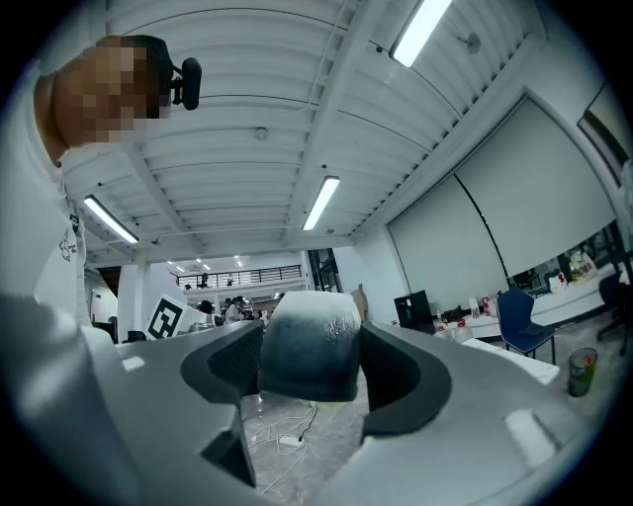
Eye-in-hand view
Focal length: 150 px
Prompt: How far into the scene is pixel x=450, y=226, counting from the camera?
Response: Around 6.5 feet.

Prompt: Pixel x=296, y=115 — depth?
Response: About 3.9 feet.

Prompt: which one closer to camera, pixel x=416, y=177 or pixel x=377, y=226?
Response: It looks like pixel x=416, y=177 is nearer.

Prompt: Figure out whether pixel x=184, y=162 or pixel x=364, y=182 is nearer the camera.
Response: It's pixel x=184, y=162.

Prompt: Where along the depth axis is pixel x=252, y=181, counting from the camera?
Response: That's 6.1 feet.

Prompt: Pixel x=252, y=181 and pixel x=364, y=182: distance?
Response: I'd say 5.8 feet.

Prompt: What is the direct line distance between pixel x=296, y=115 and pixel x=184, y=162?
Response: It's about 4.5 feet.

